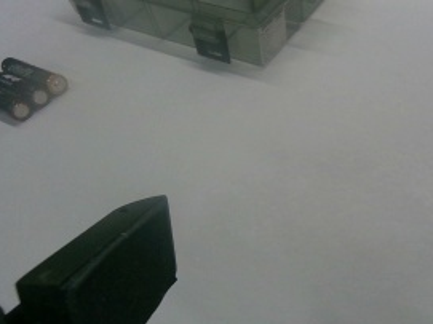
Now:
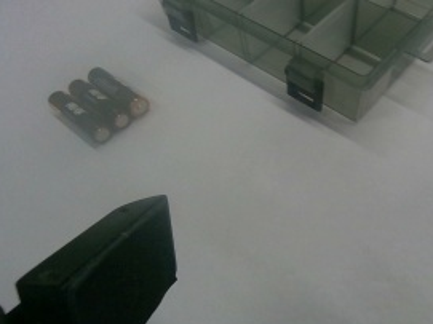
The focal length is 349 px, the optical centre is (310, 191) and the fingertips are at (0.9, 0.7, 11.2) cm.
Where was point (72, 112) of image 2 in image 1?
out of view
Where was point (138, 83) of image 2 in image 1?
[53, 67]
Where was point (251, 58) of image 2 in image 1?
[164, 34]
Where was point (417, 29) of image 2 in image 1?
out of view
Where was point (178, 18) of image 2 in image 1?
[87, 7]
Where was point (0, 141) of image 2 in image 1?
out of view
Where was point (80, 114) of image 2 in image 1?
out of view
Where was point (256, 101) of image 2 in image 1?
[171, 67]
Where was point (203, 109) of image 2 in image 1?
[122, 80]
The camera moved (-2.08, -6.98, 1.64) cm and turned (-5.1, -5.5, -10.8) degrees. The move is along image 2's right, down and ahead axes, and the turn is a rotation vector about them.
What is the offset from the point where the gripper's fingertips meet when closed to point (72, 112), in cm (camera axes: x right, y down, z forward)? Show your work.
Same point in image 1: out of view, so can't triangulate
Estimated depth ≈ 22.1 cm
Right of the camera ≈ -15.3 cm
Down from the camera ≈ -5.0 cm
From the fingertips = (right, down, depth) − fingertips = (-15.3, -5.0, 22.1) − (0.9, 0.7, 11.2) = (-16.2, -5.7, 10.9) cm
Between the fingers? no
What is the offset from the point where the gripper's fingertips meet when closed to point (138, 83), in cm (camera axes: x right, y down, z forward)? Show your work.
Same point in image 1: (53, 67)
Lens distortion: small
With the camera's turn undone = (53, 67) rotated by (5.1, 5.5, 10.8) degrees = (121, -3)
Shift in y = -3 − 83 = -86 px
Pixels from centre = -3 − 191 = -194 px
Depth = (focal length × move down − pixels from centre × move ahead) / shift = (349 × (-6.98) − (-194) × 1.64) / (-86) = (-2436.02 − (-318.16)) / (-86) = -2117.86 / (-86) = 24.6 cm
Right of the camera = (x − centre x) × depth / focal length = (138 − 310) × 24.6 / 349 = -12.1 cm
Down from the camera = (y − centre y) × depth / focal length = (83 − 191) × 24.6 / 349 = -7.6 cm
From the fingertips = (right, down, depth) − fingertips = (-12.1, -7.6, 24.6) − (0.9, 0.7, 11.2) = (-13.0, -8.3, 13.4) cm
Between the fingers? no
